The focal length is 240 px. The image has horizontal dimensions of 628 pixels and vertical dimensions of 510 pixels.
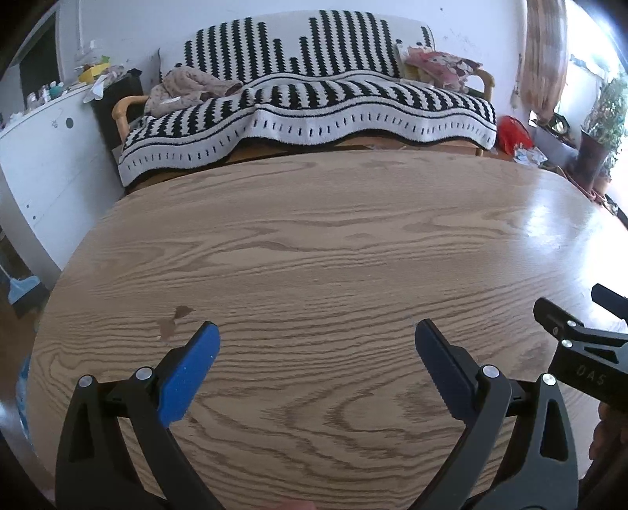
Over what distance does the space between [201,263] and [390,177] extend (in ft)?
0.877

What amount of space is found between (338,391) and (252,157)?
2.608 ft

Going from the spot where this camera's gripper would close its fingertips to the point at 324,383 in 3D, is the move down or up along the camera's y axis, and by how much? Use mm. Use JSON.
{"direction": "down", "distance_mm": 53}

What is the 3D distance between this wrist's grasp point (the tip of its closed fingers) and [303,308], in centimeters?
6.0

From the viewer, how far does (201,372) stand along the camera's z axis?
0.273ft

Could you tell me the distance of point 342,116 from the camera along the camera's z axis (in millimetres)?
732

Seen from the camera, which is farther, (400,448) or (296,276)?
(296,276)

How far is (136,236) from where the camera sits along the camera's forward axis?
27.2cm

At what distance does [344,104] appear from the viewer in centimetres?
71.1

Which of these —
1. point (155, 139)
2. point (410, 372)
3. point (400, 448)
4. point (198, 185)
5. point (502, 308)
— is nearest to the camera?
point (400, 448)

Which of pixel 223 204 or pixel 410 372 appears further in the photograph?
pixel 223 204

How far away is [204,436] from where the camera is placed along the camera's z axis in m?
0.118

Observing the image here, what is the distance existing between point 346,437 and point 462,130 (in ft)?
3.658

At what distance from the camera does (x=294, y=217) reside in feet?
0.881

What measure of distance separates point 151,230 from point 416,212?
0.345 meters

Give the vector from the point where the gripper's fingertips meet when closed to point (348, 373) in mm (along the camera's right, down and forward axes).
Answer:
(24, 48, 20)

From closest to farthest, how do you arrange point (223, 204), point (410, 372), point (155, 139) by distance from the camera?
point (410, 372), point (223, 204), point (155, 139)

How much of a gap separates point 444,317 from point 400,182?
8.09 inches

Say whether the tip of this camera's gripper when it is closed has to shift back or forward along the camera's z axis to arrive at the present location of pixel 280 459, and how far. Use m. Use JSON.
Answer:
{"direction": "back", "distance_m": 0.020}

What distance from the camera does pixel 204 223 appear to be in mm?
274

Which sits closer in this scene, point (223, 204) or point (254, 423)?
point (254, 423)

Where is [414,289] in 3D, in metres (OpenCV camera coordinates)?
(0.086, 0.030, 0.194)

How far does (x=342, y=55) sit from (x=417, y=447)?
1.466m

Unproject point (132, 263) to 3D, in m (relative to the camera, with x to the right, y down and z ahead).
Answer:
(-0.226, 0.011, 0.236)

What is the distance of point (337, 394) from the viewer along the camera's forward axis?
141 mm

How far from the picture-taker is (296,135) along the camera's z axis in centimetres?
73.9

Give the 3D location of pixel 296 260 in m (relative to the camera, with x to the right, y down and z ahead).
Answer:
(-0.017, 0.006, 0.224)
